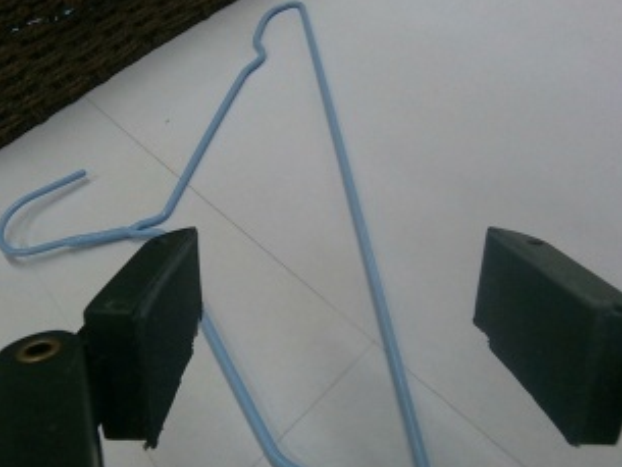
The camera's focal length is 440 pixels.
The depth offset of the spot at pixel (237, 70) relative to the spot at pixel (486, 62) is 4.4cm.
Between the spot at pixel (425, 394) and the table at pixel (274, 182), the lens is nearest to the spot at pixel (425, 394).
From the camera's viewpoint, the closer of the spot at pixel (612, 274) and the spot at pixel (555, 86) is the spot at pixel (612, 274).
